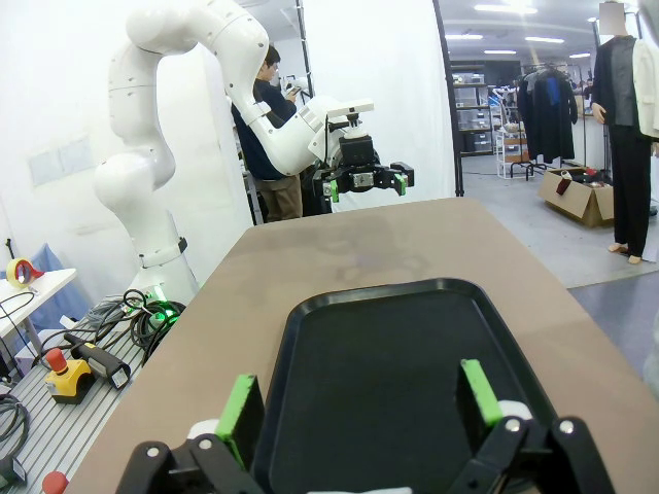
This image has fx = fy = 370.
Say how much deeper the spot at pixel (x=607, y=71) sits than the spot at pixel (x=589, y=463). 159.0 centimeters
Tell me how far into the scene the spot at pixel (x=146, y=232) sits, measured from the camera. 73.6 centimeters
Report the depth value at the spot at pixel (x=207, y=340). 49.1 centimeters
